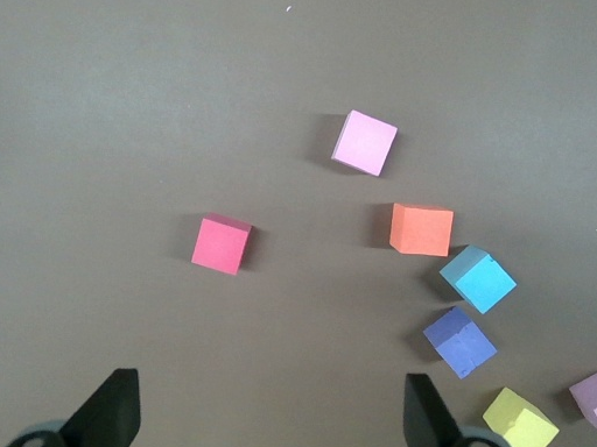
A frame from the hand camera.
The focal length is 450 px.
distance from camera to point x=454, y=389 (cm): 66.9
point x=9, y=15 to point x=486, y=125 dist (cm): 64.2
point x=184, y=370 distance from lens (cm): 65.5
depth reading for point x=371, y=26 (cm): 59.0
